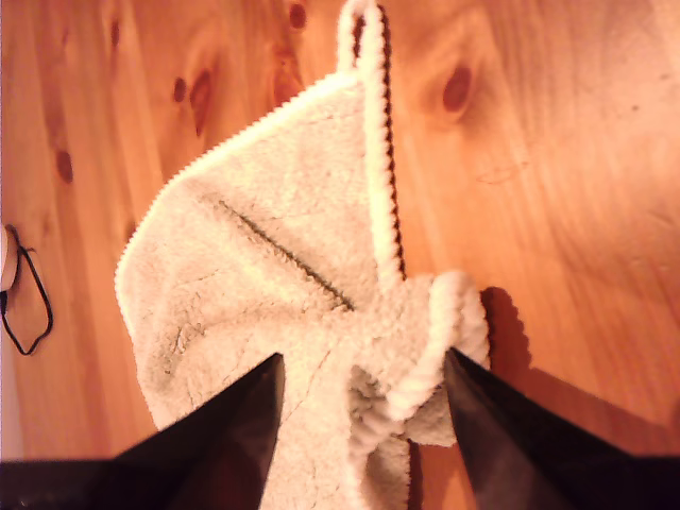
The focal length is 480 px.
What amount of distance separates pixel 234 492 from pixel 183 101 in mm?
279

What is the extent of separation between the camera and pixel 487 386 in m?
0.106

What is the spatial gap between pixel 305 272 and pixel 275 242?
0.030 m

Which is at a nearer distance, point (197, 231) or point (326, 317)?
point (326, 317)

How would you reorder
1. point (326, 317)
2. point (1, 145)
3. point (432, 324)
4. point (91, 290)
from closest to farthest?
point (432, 324)
point (326, 317)
point (91, 290)
point (1, 145)

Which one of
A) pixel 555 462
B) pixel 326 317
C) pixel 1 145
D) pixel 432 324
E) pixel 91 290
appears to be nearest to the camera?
pixel 555 462

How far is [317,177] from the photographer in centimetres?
23.5

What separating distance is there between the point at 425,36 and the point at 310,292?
4.79 inches

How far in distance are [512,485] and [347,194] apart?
0.157m

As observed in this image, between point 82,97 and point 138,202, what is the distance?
12.9 cm

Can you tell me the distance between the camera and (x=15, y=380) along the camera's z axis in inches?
21.72

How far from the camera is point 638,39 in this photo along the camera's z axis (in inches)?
5.92

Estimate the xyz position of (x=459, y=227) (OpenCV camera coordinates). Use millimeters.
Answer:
(43, -15, 192)

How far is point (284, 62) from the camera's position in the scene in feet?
0.830

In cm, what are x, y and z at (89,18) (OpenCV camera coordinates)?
(-21.3, -20.0, 39.1)

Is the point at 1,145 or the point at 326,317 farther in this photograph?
the point at 1,145

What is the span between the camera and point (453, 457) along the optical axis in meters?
0.199

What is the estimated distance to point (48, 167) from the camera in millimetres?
458

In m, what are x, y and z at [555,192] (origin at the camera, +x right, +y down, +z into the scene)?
(0.071, -0.025, 0.168)

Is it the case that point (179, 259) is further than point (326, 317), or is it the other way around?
point (179, 259)

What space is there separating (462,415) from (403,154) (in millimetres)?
125

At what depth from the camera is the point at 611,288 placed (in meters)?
0.158

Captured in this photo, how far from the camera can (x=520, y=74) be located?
17.5 centimetres
